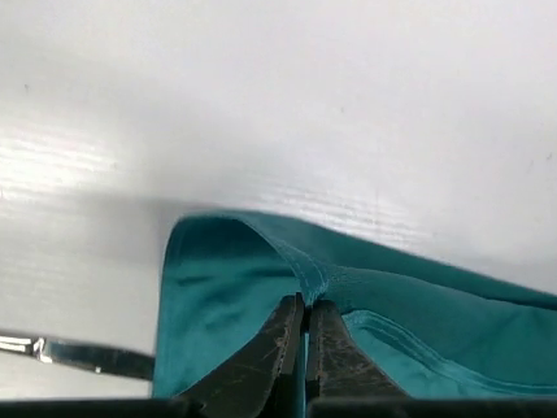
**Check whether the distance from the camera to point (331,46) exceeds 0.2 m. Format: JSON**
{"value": true}

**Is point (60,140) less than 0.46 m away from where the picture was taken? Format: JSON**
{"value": true}

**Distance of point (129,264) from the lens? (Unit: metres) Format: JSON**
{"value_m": 0.307}

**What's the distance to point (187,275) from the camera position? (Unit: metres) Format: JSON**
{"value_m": 0.310}

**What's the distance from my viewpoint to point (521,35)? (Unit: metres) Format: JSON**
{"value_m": 0.381}

